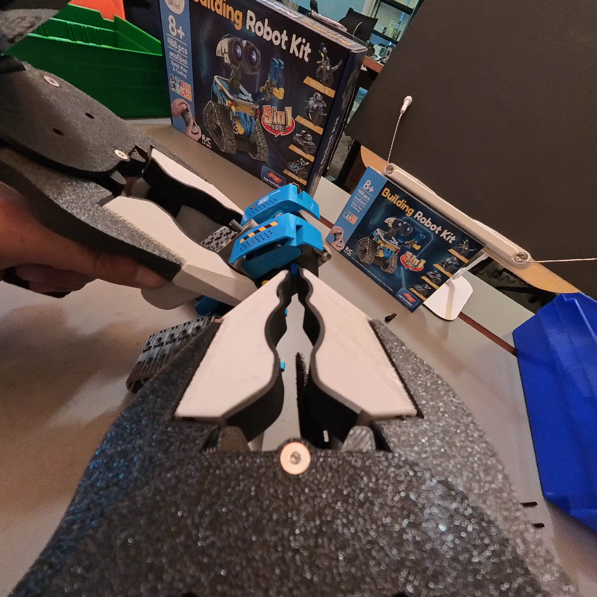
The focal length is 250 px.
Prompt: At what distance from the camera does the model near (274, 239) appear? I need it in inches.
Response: ~5.5 in.

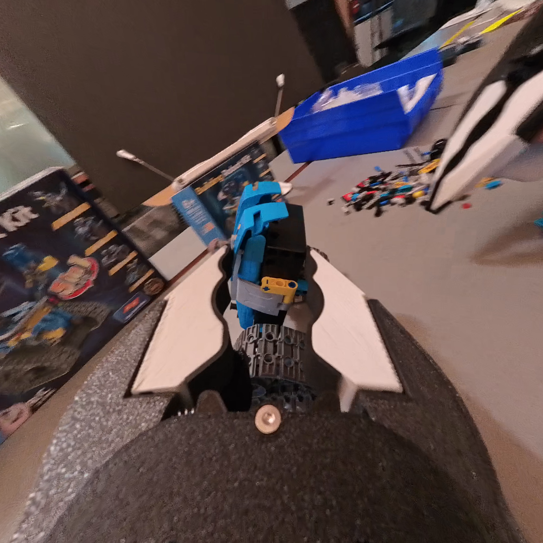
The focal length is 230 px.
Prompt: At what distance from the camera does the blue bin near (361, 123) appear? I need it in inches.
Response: ~17.1 in.

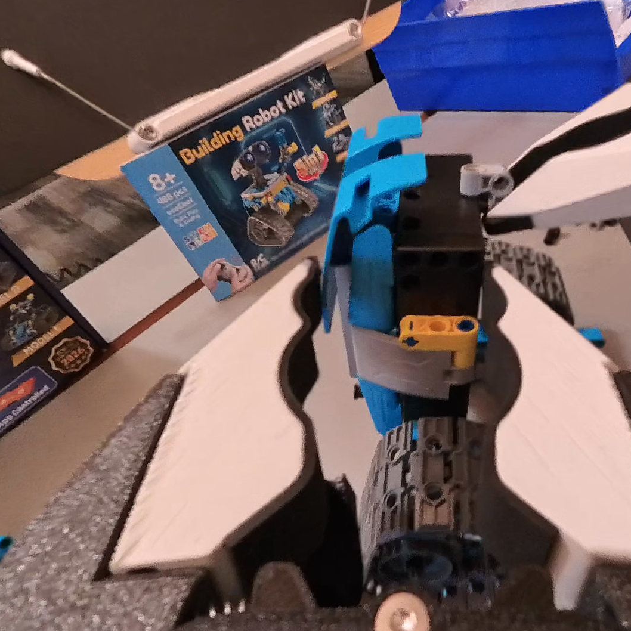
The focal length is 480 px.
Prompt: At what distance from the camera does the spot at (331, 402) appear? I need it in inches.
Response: ~12.0 in.

